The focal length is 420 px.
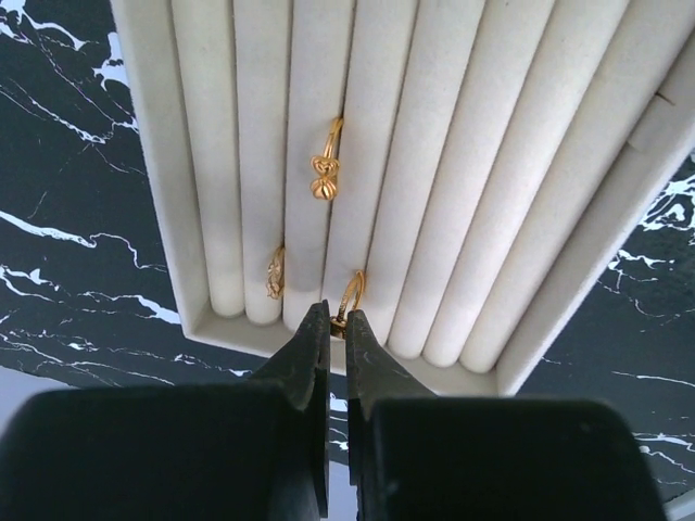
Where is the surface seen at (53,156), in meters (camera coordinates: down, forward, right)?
(-0.042, 0.164, -0.116)

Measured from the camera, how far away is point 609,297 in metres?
0.16

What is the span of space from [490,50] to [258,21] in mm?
59

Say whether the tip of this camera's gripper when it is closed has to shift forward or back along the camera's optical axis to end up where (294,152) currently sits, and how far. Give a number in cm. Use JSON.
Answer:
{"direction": "back", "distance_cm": 2.0}

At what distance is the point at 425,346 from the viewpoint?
0.572ft

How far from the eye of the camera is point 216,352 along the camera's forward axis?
22.9 centimetres

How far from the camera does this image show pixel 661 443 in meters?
0.21

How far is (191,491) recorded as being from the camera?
0.03 m

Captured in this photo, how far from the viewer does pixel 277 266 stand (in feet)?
0.50

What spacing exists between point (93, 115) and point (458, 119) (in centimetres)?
12.6

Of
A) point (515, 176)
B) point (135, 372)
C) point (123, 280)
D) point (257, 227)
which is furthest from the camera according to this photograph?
point (135, 372)

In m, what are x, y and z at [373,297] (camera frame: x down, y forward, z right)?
(0.013, 0.162, 0.009)

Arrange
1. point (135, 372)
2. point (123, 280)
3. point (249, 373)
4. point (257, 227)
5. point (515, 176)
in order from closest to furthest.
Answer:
point (515, 176) → point (257, 227) → point (123, 280) → point (249, 373) → point (135, 372)

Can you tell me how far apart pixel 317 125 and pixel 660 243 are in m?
0.12

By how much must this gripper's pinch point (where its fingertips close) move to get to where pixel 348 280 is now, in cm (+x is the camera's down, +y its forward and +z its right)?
(-1.3, 0.9, 0.2)

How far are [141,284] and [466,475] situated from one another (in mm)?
206

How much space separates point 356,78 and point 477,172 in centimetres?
4.3

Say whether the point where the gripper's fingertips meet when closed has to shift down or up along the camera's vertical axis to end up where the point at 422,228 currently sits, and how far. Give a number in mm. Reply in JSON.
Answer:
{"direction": "up", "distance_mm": 31}

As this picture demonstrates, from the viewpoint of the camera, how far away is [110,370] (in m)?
0.27

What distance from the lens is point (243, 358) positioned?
0.23 metres

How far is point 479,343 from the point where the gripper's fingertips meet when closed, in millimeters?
56

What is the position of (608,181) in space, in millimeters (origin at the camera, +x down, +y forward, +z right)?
(-23, 114, 71)

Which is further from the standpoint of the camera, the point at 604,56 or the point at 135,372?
the point at 135,372

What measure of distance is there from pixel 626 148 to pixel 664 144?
0.47 inches

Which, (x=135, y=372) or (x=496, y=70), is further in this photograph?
(x=135, y=372)

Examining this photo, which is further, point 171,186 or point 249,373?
point 249,373

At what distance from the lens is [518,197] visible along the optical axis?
0.12 m
